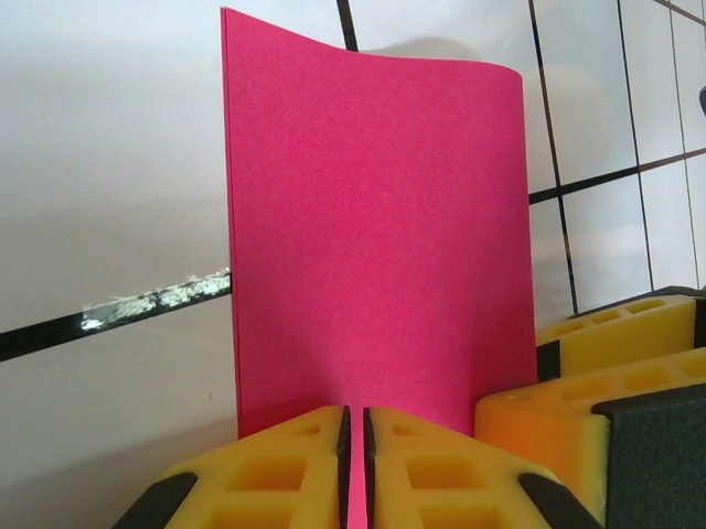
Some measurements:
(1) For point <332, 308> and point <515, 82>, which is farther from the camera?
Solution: point <515, 82>
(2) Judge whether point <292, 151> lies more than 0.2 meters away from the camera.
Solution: no
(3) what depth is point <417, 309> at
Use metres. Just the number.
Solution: 0.115
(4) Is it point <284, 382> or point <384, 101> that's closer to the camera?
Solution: point <284, 382>
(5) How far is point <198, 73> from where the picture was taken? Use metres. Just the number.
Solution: 0.081
